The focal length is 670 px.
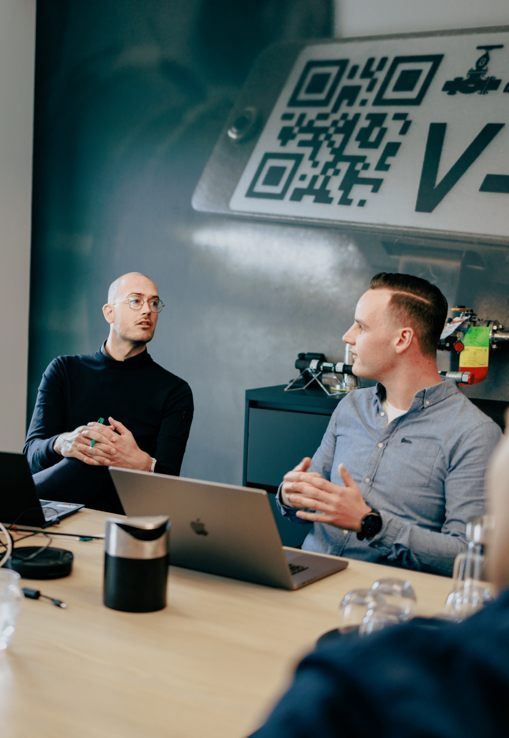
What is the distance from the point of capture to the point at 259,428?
116 inches

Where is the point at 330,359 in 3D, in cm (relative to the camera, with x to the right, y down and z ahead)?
(38, -5, 338)

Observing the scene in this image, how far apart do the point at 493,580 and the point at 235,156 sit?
352 centimetres

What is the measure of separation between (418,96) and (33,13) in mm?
2544

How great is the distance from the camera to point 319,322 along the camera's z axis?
134 inches

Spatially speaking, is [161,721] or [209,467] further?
[209,467]

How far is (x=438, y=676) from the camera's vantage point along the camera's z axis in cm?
29

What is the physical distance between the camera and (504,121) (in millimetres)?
2891

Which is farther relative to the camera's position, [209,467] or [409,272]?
[209,467]

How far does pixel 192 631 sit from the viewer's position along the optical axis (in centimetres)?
112

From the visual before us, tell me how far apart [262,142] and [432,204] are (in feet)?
3.28

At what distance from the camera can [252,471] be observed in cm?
297

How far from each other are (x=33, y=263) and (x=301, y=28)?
7.02ft

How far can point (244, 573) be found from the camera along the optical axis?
1346 millimetres

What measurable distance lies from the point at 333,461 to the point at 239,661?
3.74 feet

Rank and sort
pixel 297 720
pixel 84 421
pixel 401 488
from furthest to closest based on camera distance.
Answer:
pixel 84 421 → pixel 401 488 → pixel 297 720

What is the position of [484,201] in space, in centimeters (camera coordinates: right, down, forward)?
(101, -74, 294)

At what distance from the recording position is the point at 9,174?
13.3ft

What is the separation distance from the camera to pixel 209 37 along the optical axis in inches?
144

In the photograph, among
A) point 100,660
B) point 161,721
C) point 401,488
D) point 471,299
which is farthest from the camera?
point 471,299

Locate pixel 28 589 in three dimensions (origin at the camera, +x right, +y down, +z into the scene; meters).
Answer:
(-0.42, 0.41, 1.25)

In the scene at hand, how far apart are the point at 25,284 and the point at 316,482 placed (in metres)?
3.21

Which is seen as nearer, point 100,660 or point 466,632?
point 466,632
